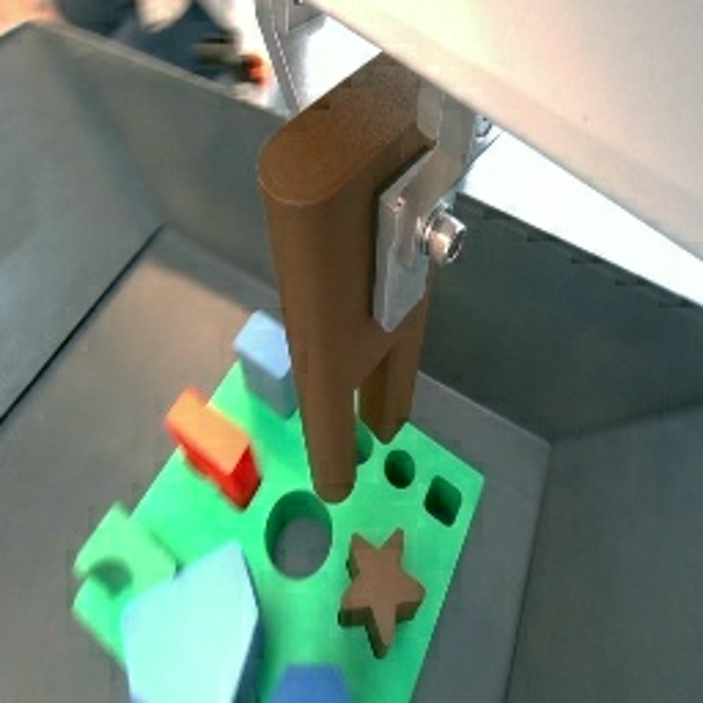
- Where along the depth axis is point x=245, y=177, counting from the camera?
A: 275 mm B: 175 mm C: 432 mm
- C: 432 mm
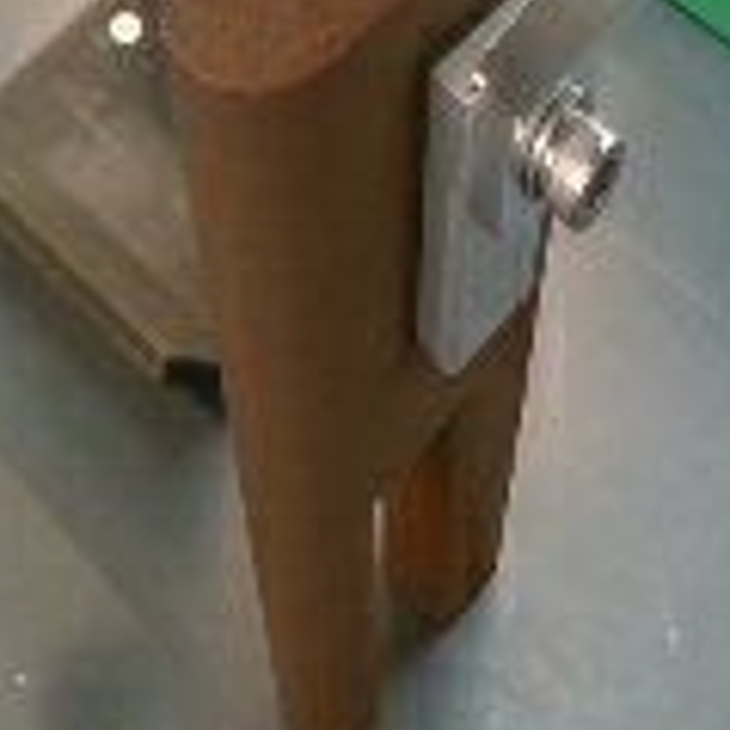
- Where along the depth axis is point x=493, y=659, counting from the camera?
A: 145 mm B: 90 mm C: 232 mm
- C: 232 mm
